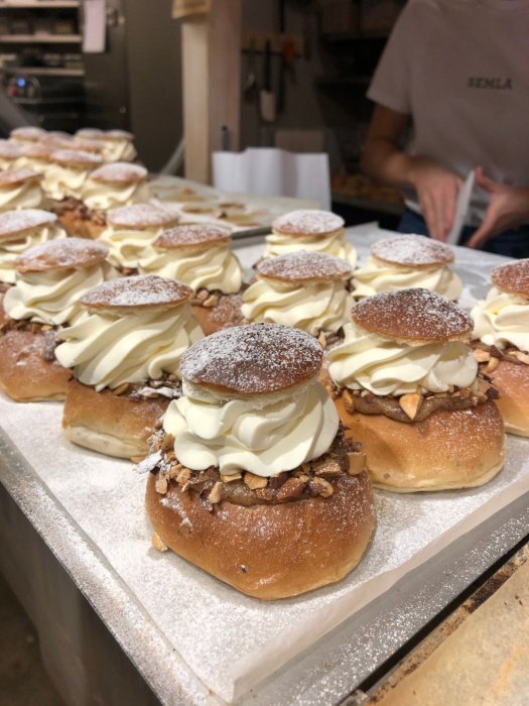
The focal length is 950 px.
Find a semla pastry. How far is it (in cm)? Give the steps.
Pixel: (259, 467)
Opposite edges: (227, 330), (287, 596)
Apparent size = √((287 - 227)² + (596 - 330)²) = 273 px
Actual size ≈ 10.9 cm
Depth = focal length × actual size / apparent size = 950 × 10.9 / 273 = 37.9 cm
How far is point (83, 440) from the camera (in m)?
0.46
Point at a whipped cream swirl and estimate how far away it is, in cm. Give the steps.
Pixel: (252, 429)
Opposite edges: (167, 433), (337, 425)
Apparent size = √((337 - 167)² + (433 - 425)²) = 170 px
Actual size ≈ 6.8 cm
Depth = focal length × actual size / apparent size = 950 × 6.8 / 170 = 38.0 cm
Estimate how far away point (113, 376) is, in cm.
46.3
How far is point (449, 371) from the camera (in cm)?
43.6
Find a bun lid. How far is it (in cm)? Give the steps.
Pixel: (252, 360)
Opposite edges: (180, 366), (322, 353)
Apparent size = √((322 - 180)² + (366 - 353)²) = 143 px
Actual size ≈ 5.6 cm
Depth = focal length × actual size / apparent size = 950 × 5.6 / 143 = 37.2 cm
